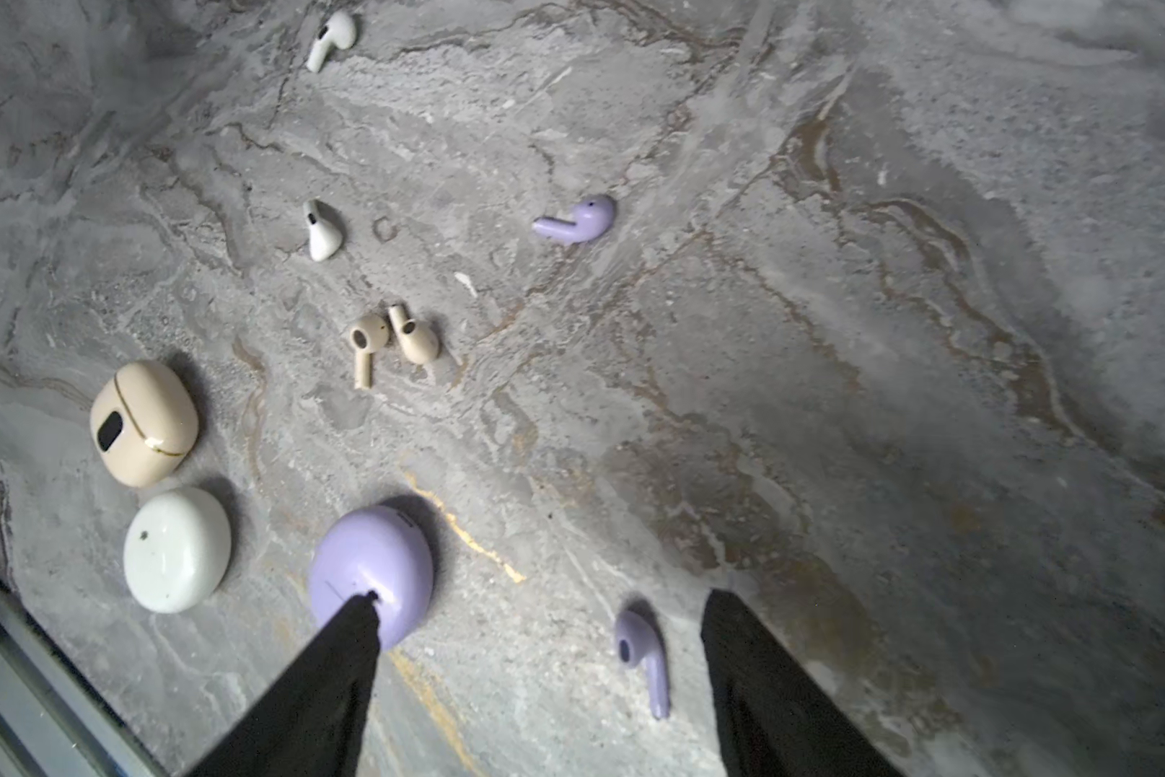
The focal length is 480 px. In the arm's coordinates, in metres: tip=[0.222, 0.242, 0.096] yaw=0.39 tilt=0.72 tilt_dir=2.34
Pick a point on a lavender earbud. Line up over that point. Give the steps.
Lavender earbud: at (635, 636)
Where the gripper would land: (609, 540)
Error right in the image: about 0.010 m
Error up in the image: about -0.026 m
Image right, in the arm's axes = (cos(yaw), sin(yaw)) = (cos(0.39), sin(0.39)) = (0.925, 0.380)
Image up, in the arm's axes = (-sin(yaw), cos(yaw)) = (-0.380, 0.925)
Move = error right * image right + error up * image up = 0.010 * (0.925, 0.380) + (-0.026) * (-0.380, 0.925) = (0.019, -0.020) m
Target = tip + move = (0.222, 0.242) + (0.019, -0.020) = (0.241, 0.222) m
Length of the move = sqrt(0.019^2 + (-0.020)^2) = 0.028 m
Lined up to begin with (within 0.02 m)? 0.028 >= 0.02, so no
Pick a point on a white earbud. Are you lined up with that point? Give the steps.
White earbud: at (337, 35)
Where the gripper would land: (609, 540)
Error right in the image: about -0.126 m
Error up in the image: about 0.222 m
Image right, in the arm's axes = (cos(yaw), sin(yaw)) = (cos(0.39), sin(0.39)) = (0.925, 0.380)
Image up, in the arm's axes = (-sin(yaw), cos(yaw)) = (-0.380, 0.925)
Move = error right * image right + error up * image up = -0.126 * (0.925, 0.380) + 0.222 * (-0.380, 0.925) = (-0.201, 0.157) m
Target = tip + move = (0.222, 0.242) + (-0.201, 0.157) = (0.021, 0.399) m
Length of the move = sqrt((-0.201)^2 + 0.157^2) = 0.255 m
Lined up (within 0.02 m)? 0.255 >= 0.02, so no
